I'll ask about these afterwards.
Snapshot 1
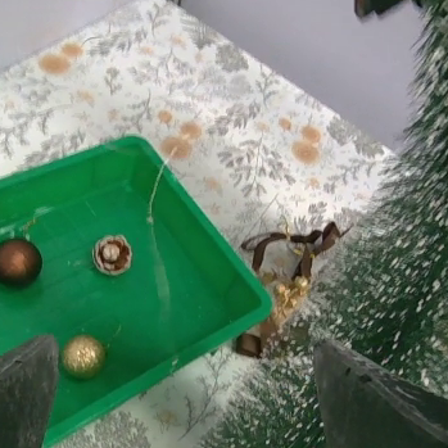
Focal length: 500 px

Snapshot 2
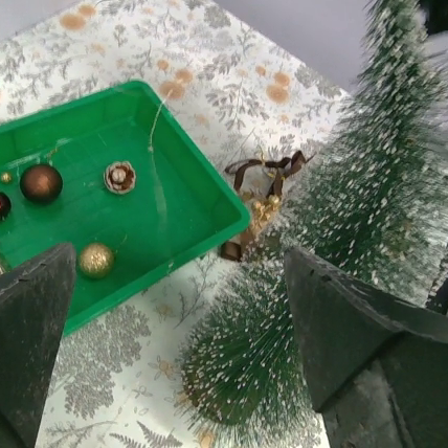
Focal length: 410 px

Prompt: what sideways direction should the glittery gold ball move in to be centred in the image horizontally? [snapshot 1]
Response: Right

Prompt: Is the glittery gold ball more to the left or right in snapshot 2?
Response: Left

